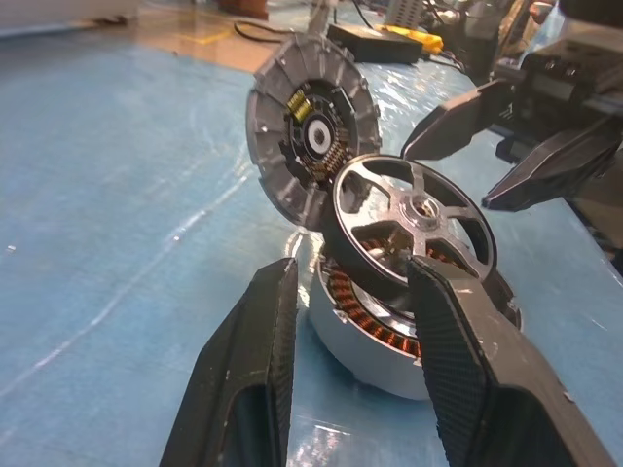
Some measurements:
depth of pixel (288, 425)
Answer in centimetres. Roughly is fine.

7cm

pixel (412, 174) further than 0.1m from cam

yes

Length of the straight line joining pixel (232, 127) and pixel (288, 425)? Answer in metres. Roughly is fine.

0.33m

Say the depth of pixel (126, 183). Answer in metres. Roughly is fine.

0.25m

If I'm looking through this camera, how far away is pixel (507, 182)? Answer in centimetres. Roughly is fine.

15cm

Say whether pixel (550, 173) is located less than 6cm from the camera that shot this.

no

